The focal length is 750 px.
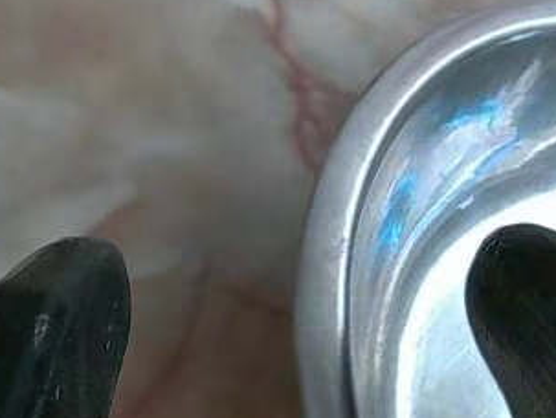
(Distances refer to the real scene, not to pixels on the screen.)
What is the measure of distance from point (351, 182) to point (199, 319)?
48mm

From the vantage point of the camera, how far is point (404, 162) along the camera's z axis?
5.44 inches

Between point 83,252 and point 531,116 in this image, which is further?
point 531,116

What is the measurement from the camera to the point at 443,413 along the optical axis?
0.481ft

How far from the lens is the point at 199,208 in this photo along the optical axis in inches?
6.22

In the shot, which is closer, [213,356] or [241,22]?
[213,356]

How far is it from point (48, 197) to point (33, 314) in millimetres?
85

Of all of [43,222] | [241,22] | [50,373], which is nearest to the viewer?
[50,373]

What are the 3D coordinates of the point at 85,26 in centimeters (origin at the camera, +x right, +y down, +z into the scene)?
(-4.7, -4.4, 17.7)

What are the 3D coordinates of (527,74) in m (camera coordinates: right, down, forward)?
(0.049, -0.027, 0.150)

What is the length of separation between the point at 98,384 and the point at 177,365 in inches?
2.18

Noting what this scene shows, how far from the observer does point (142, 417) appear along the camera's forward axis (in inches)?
5.22

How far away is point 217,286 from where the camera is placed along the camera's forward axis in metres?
0.149

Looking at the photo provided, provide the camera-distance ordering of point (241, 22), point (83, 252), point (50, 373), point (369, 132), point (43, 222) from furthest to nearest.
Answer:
point (241, 22)
point (43, 222)
point (369, 132)
point (83, 252)
point (50, 373)

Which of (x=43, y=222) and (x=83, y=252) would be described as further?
(x=43, y=222)

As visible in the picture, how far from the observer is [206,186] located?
0.531 ft

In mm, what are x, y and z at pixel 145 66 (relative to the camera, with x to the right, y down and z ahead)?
(-32, -33, 175)

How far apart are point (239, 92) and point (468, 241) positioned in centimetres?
6.3

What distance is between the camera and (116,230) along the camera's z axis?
15.1 cm

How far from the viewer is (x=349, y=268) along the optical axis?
10.4cm

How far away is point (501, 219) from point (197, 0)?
93 millimetres

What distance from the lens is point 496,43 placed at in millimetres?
140

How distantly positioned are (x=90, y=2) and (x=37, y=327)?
0.130m
